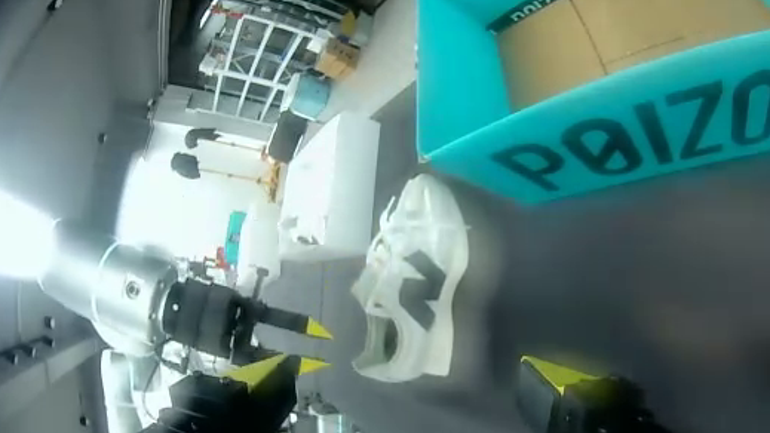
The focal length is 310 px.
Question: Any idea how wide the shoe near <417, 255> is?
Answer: 0.12 m.

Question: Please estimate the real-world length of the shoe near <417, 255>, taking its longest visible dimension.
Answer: 0.28 m.

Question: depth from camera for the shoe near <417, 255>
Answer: 0.39 m.

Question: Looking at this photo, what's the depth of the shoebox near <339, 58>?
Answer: 2.78 m.

